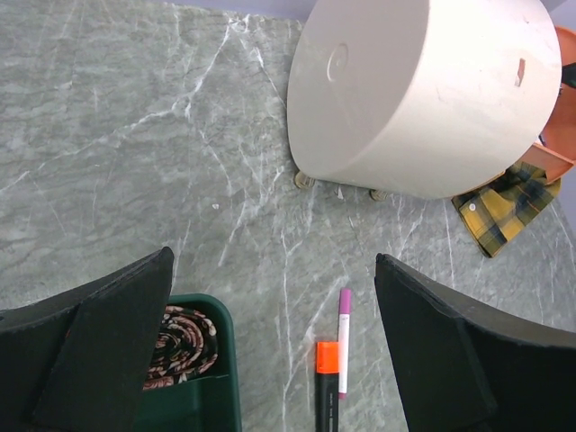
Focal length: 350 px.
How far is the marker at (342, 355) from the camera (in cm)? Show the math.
Physical span: about 12.4 cm
Opposite edges: (341, 399), (346, 288)
Span in pixels = sqrt((346 - 341)^2 + (399 - 288)^2) = 111 px
Distance from the camera = focal length * physical span / span in pixels = 350 * 12.4 / 111 = 39.1 cm
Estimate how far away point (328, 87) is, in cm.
36.4
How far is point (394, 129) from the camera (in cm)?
28.4
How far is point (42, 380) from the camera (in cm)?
7.1
